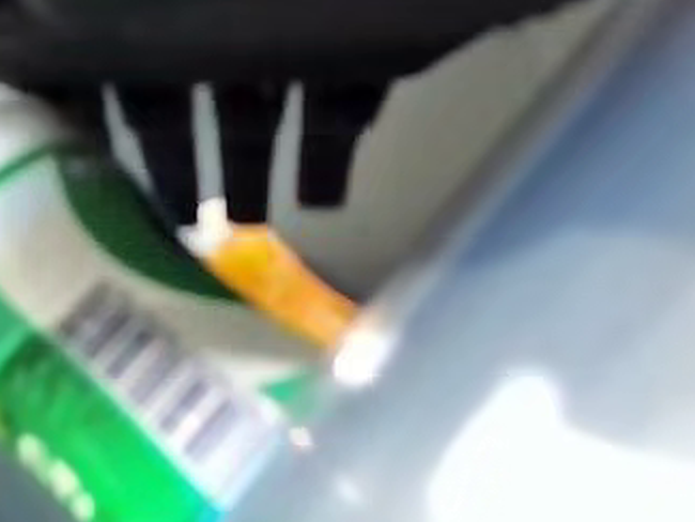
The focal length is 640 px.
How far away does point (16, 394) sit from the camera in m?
0.081

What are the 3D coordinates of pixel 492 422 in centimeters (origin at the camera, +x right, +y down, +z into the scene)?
(1.0, 1.2, 5.0)

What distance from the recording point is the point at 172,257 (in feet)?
0.314

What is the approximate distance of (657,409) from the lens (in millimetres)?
44

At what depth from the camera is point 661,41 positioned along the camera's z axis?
4.9 centimetres

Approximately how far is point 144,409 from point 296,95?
0.210m

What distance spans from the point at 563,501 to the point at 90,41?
2.29 inches

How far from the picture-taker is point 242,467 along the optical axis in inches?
3.12

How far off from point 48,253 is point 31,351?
0.015 metres

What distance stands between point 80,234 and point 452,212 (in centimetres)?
5.4

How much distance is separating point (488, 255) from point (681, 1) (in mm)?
23

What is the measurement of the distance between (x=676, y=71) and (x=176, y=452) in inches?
2.56

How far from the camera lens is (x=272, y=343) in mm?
88

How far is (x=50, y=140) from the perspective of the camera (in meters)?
0.099

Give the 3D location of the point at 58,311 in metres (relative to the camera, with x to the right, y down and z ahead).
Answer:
(-0.040, 0.007, 0.084)

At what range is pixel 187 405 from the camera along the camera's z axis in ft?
0.262

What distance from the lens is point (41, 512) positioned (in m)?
0.083

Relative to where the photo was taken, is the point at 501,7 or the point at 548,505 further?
the point at 501,7

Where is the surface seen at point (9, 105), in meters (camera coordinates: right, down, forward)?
(-0.056, -0.026, 0.099)
